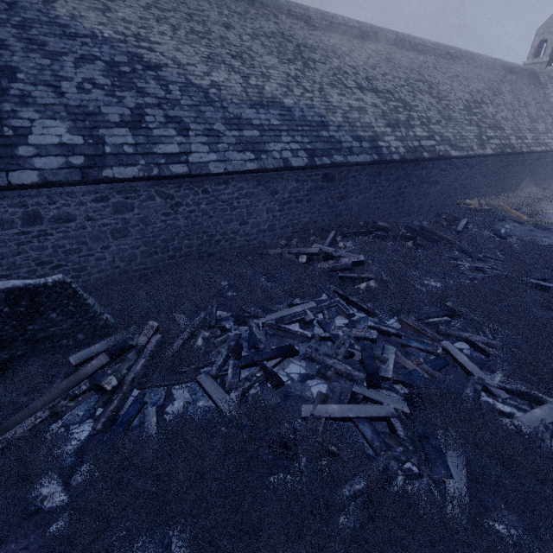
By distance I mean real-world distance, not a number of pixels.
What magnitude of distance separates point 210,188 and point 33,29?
5703mm

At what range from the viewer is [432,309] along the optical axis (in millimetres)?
6145

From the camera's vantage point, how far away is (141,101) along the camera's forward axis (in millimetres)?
7355

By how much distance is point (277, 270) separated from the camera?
815 cm

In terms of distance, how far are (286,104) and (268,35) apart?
12.8 feet

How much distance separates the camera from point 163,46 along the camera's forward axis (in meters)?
8.43

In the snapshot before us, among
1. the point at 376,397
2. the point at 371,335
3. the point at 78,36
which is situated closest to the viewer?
the point at 376,397

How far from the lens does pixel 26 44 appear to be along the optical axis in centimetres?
670

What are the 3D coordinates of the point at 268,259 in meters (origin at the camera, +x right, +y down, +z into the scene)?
(-0.25, -0.51, 8.35)

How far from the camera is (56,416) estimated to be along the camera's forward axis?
3.81 metres

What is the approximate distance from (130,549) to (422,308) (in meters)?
6.34

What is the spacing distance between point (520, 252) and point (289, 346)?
919cm

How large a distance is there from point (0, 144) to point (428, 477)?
922 cm

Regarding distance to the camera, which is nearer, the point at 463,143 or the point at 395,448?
the point at 395,448

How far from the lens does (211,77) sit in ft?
28.6

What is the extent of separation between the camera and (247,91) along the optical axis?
912cm

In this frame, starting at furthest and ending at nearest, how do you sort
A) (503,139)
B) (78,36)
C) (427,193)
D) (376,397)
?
(503,139) → (427,193) → (78,36) → (376,397)

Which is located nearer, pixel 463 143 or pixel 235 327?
pixel 235 327

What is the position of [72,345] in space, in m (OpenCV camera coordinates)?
(-3.67, 1.23, 4.97)

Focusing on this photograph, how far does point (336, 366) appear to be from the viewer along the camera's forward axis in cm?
479

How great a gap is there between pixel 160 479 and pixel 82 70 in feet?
30.3

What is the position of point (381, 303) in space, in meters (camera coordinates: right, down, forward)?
(2.41, 0.63, 6.36)

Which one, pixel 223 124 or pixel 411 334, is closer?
pixel 411 334
